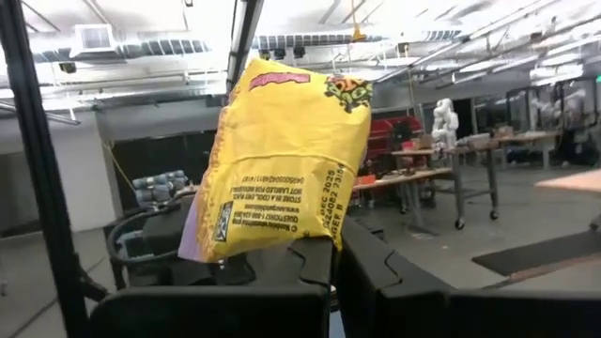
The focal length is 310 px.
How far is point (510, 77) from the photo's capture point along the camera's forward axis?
15.889 ft

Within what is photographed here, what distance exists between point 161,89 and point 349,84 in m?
5.121

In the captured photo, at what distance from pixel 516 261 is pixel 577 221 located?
1243 millimetres

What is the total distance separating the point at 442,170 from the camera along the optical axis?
348.4 centimetres

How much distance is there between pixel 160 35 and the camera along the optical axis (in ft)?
11.845

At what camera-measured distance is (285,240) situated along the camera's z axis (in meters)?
0.086

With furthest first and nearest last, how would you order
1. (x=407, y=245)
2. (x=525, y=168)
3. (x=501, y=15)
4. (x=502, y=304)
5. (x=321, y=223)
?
(x=525, y=168)
(x=501, y=15)
(x=407, y=245)
(x=321, y=223)
(x=502, y=304)

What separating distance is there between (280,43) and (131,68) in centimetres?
208.2

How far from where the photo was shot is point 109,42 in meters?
3.388

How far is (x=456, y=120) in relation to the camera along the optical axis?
3441 mm

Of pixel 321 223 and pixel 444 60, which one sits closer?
pixel 321 223

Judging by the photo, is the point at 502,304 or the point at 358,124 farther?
the point at 358,124

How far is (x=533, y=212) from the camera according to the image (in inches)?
140.60

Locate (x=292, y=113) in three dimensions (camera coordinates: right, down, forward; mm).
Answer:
(-3, -18, 98)

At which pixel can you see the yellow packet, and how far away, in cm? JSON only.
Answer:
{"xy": [286, 160], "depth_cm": 9.2}

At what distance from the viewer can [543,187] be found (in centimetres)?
171.6

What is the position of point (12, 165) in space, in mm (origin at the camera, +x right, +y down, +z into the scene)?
(-4519, -74, 4699)

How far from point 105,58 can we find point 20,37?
148.10 inches
